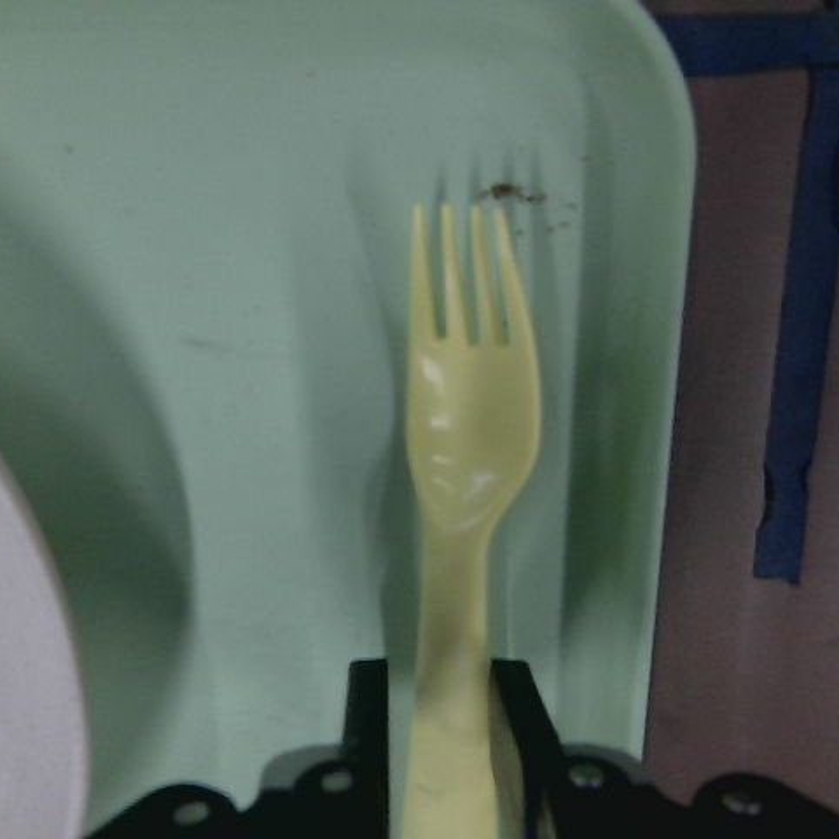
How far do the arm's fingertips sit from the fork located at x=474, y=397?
6.5 centimetres
